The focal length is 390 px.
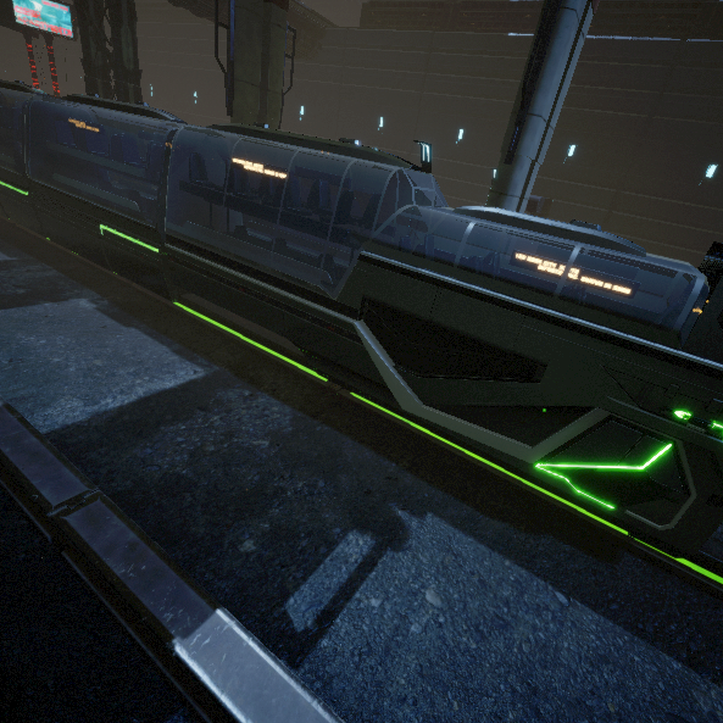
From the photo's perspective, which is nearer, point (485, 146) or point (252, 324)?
point (252, 324)

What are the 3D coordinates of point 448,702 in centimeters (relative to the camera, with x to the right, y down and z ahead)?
(112, 442, 494)

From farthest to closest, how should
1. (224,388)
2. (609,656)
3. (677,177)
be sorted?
(677,177) → (224,388) → (609,656)

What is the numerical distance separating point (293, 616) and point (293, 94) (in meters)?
32.1

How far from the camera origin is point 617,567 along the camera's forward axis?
23.9 ft

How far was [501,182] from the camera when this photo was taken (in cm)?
1036

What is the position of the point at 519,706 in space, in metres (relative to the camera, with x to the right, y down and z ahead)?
(2.10, 4.56, 5.02)

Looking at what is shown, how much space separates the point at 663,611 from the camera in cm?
661

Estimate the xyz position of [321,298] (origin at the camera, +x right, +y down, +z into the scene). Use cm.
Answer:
(-89, -141, 878)

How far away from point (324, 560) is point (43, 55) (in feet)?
203

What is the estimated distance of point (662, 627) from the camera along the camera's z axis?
6.35 meters

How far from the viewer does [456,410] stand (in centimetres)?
786

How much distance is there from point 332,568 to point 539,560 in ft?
12.8

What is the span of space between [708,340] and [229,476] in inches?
325

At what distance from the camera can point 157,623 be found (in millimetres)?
4594

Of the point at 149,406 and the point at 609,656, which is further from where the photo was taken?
the point at 149,406

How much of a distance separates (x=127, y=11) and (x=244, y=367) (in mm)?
17019

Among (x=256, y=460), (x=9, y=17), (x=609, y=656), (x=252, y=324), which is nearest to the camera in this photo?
(x=609, y=656)

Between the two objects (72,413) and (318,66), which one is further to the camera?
(318,66)

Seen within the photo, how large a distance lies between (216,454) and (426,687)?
556cm

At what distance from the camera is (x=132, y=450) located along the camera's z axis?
796 centimetres

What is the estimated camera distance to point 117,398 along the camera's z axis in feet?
30.7

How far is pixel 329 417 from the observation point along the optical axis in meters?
10.1
